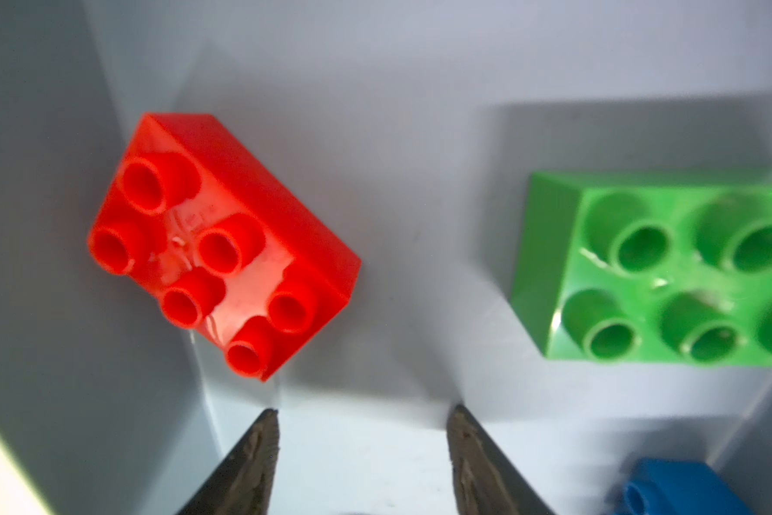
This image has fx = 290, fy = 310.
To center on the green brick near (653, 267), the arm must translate right.
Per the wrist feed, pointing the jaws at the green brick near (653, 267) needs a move up.
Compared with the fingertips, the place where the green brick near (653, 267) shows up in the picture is higher.
